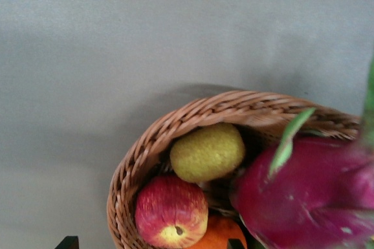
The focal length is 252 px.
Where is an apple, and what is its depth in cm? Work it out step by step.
Position in the image: (171, 211)
Edges: (135, 212), (208, 212)
Size in pixels = 208 − 135 = 73 px
Physical size ≈ 6.7 cm
Depth = focal length × physical size ÷ size in pixels = 252 × 6.7 ÷ 73 = 23.1 cm
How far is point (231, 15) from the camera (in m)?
0.22
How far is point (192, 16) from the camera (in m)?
0.23
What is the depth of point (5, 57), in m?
0.24
